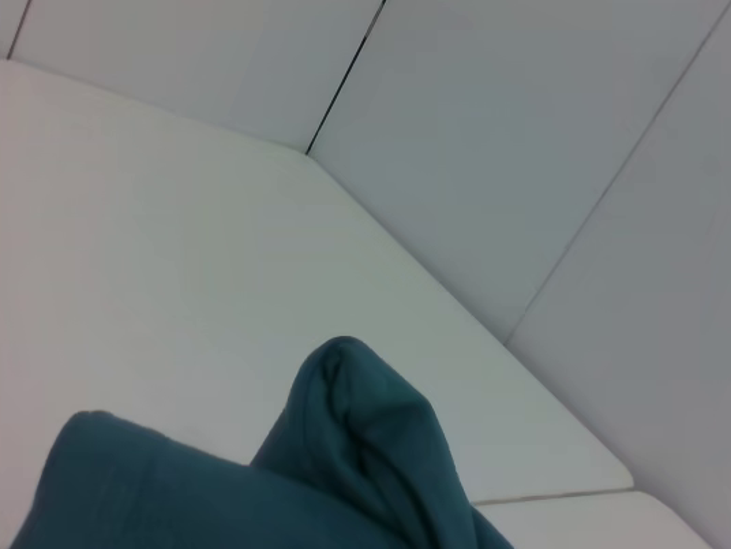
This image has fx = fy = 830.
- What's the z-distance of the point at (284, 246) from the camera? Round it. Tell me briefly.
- Approximately 30 inches.
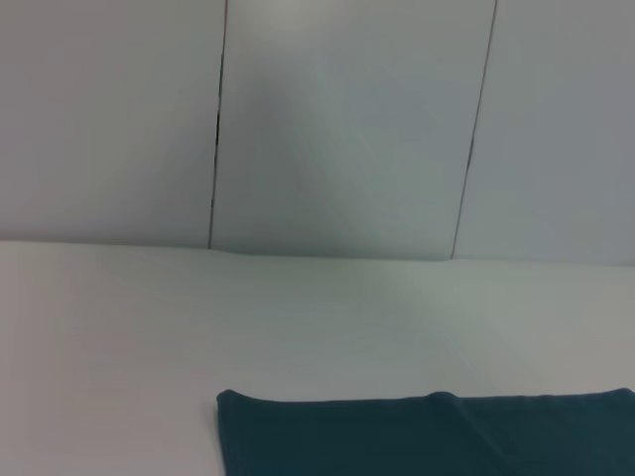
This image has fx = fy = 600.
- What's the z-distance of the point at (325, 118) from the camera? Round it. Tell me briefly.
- Approximately 35 inches.
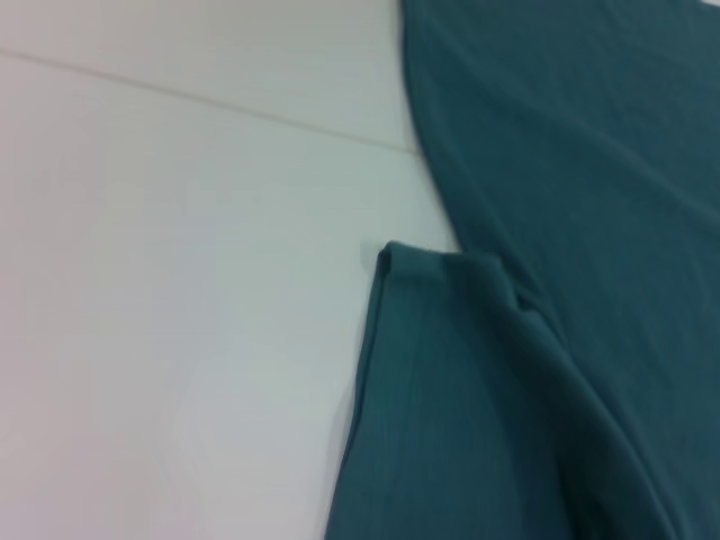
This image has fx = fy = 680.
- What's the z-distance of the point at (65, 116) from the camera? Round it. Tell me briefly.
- Approximately 13 inches.
